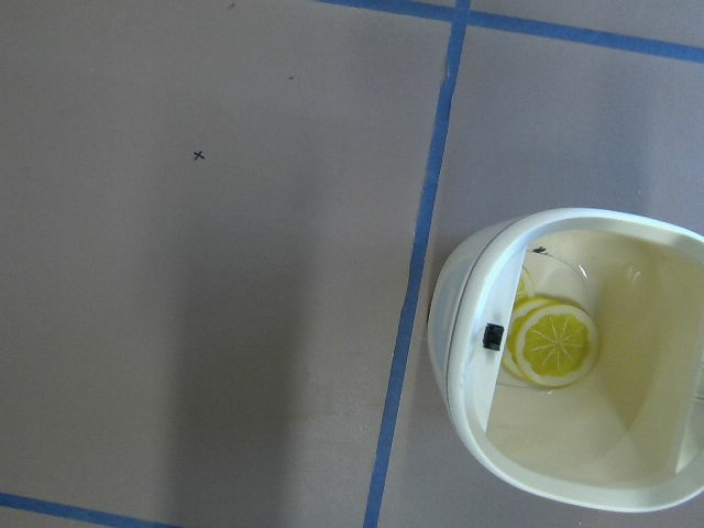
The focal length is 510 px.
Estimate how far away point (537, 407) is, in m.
0.352
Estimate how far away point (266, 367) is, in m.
0.367
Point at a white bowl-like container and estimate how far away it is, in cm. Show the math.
Location: (616, 484)
Edges: (565, 209), (565, 503)
Apparent size = 503 − 209 = 294 px
Actual size ≈ 13.2 cm
Distance = focal length × actual size ÷ apparent size = 510 × 13.2 ÷ 294 = 22.9 cm
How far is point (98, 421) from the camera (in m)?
0.372
